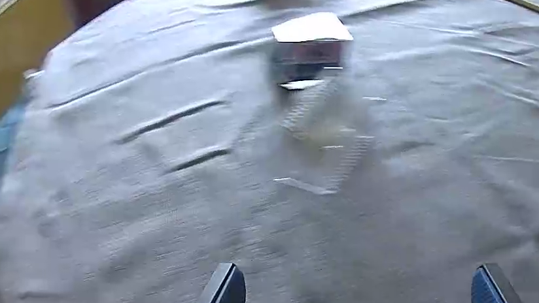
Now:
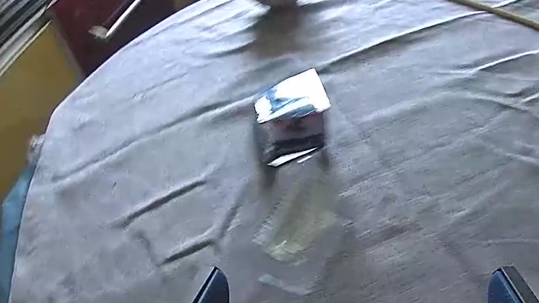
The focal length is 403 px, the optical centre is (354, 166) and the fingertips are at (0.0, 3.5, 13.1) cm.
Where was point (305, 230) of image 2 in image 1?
[323, 142]
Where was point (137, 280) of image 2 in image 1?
[140, 188]
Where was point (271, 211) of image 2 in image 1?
[288, 126]
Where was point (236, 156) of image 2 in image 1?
[250, 83]
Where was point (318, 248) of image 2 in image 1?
[336, 156]
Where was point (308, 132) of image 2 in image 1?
[328, 58]
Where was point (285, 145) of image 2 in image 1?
[304, 68]
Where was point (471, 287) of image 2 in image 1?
[486, 194]
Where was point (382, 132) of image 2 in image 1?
[392, 70]
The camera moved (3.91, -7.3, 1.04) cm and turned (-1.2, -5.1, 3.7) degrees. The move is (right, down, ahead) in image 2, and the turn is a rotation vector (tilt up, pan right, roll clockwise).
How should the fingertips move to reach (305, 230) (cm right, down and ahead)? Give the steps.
Same point in image 1: (323, 142)
Lens distortion: small
Corrected for the turn = (323, 142) rotated by (1.2, 5.1, -3.7) degrees = (357, 134)
Shift in y = 134 − 230 = -96 px
Pixels from centre = 134 − 166 = -32 px
Depth = (focal length × move down − pixels from centre × move ahead) ÷ shift = (403 × (-7.3) − (-32) × 1.04) ÷ (-96) = (-2941.9 − (-33.28)) ÷ (-96) = -2908.62 ÷ (-96) = 30.3 cm
Right of the camera = (x − centre x) × depth ÷ focal length = (305 − 354) × 30.3 ÷ 403 = -3.7 cm
Down from the camera = (y − centre y) × depth ÷ focal length = (230 − 166) × 30.3 ÷ 403 = 4.8 cm
Offset = (right, down, depth) − fingertips = (-3.7, 4.8, 30.3) − (0.0, 3.5, 13.1) = (-3.7, 1.3, 17.2) cm
Is that point where the fingertips would close? no
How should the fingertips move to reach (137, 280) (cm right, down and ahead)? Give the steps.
Same point in image 1: (140, 188)
Lens distortion: too large to triangulate
Depth ≈ 28.5 cm
Right of the camera ≈ -17.8 cm
Down from the camera ≈ 9.4 cm
Offset = (right, down, depth) − fingertips = (-17.8, 9.4, 28.5) − (0.0, 3.5, 13.1) = (-17.8, 5.9, 15.4) cm
Is that point where the fingertips would close? no
